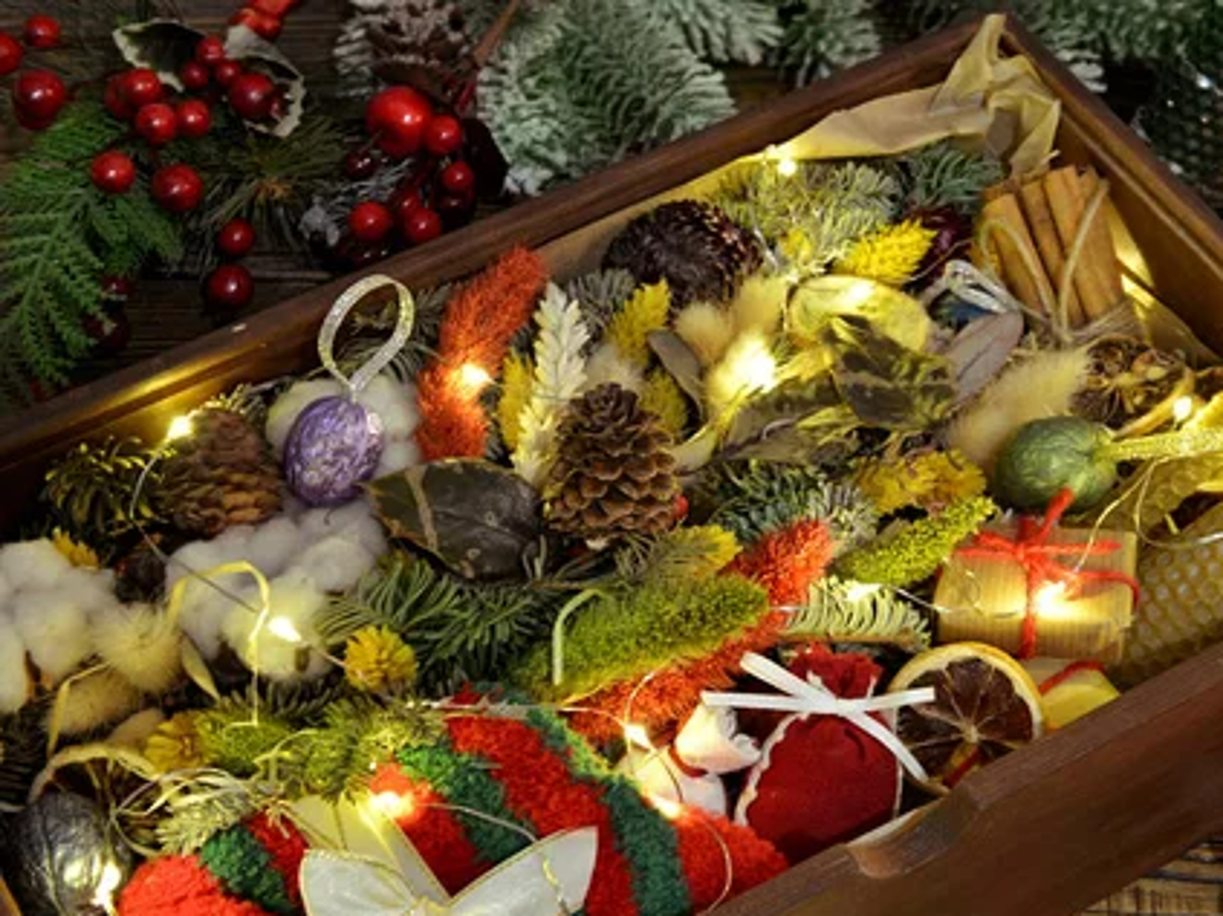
Between the spot at pixel <388, 790> and the cinnamon stick at <1100, 244>, the nearer to the camera turns out to be the spot at pixel <388, 790>.
The camera sees the pine cone at <611, 472> at a depth of 102 cm.
A string stretched from the red fabric ornament at <822, 767> to the spot at pixel <874, 209> would measure 24 cm.
In camera coordinates, the red fabric ornament at <822, 767> has a depth of 102 cm.
The photo places the gold gift bow at <435, 914> at a depth of 95 cm.
Between the cinnamon stick at <1100, 244> and the pine cone at <611, 472>, the distance is 24 cm.
Measured point to point, the spot at pixel <984, 385> and the gold gift bow at <435, 914> are 31 cm apart.
The distance from the spot at pixel <530, 527> to the spot at pixel <388, 790> is 12 cm.
